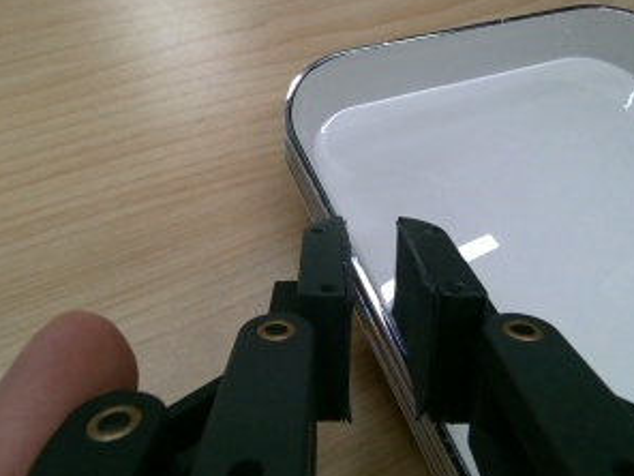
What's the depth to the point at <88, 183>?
151 mm
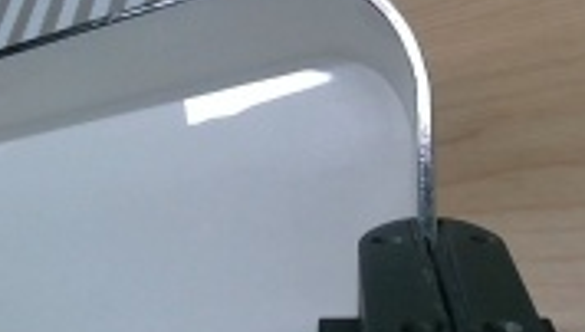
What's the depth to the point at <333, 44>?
148 mm
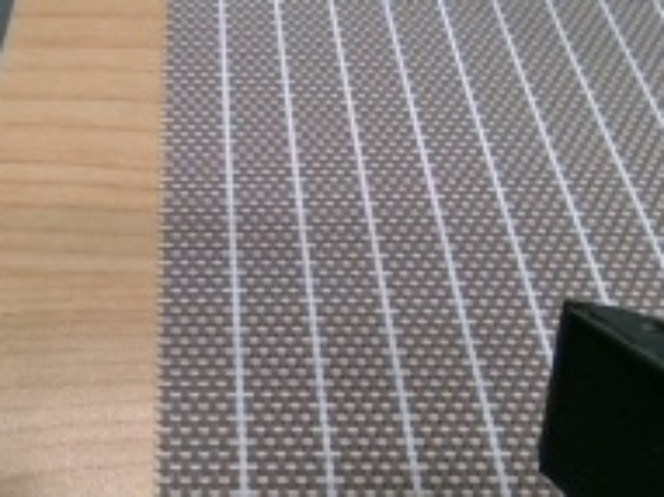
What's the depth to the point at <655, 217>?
155 mm
